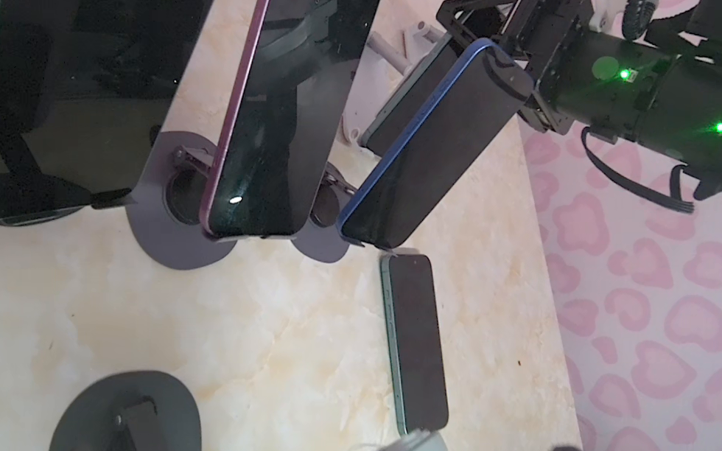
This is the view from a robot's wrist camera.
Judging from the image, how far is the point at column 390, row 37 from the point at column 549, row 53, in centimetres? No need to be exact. 25
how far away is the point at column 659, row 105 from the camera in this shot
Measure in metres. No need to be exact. 0.31
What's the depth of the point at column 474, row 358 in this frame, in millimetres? 549
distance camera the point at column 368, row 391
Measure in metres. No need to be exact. 0.41
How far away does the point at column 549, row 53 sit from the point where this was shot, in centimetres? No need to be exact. 32
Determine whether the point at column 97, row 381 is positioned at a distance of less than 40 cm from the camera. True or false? true
